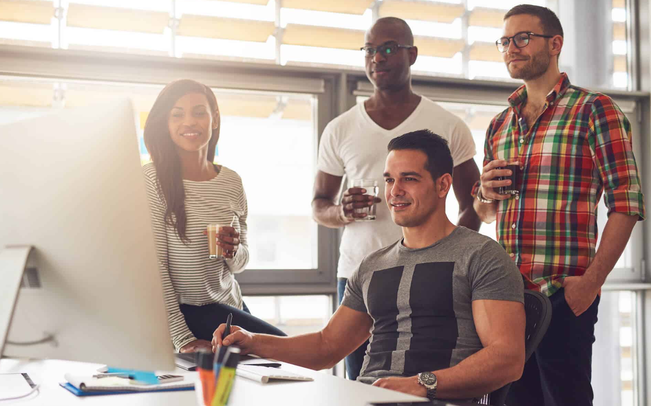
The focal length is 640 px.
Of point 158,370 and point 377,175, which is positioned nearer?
point 158,370

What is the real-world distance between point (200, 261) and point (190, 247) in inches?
2.3

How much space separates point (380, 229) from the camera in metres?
2.54

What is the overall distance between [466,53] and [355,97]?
0.81 meters

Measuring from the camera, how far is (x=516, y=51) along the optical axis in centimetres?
221

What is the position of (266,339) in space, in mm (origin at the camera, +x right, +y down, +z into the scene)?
(-154, 359, 1689)

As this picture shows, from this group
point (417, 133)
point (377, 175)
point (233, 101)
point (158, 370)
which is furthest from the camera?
point (233, 101)

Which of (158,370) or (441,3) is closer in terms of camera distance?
(158,370)

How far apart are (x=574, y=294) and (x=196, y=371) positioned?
1228mm

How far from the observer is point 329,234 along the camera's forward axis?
3.32 m

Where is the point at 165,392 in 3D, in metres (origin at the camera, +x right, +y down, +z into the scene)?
(-0.30, 0.35, 1.19)

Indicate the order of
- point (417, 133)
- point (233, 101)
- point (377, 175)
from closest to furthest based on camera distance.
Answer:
point (417, 133)
point (377, 175)
point (233, 101)

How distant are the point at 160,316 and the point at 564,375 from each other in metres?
1.59

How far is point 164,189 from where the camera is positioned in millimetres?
2253

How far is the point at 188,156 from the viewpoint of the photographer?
2.38m

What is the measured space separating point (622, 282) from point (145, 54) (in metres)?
2.95

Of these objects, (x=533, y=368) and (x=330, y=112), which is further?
(x=330, y=112)

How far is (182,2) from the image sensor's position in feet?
10.6

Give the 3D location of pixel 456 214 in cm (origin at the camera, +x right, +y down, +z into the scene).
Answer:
(74, 7, 361)

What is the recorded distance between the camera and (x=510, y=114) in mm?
2383

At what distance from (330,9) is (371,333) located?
82.7 inches

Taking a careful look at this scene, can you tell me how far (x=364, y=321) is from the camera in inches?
75.9

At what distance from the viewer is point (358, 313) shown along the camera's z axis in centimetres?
192
